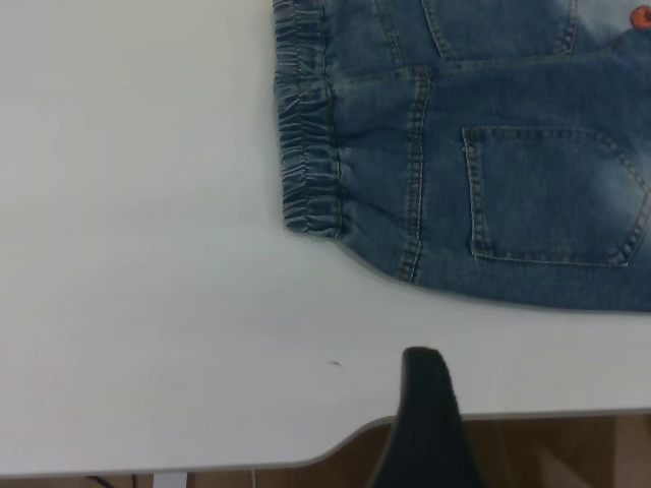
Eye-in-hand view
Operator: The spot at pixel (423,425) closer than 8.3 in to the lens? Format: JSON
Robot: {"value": true}
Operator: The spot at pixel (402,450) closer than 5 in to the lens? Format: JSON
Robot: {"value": true}
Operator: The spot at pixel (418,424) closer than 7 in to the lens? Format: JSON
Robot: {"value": true}
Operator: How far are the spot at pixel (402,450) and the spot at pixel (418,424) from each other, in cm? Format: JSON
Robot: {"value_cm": 0.7}
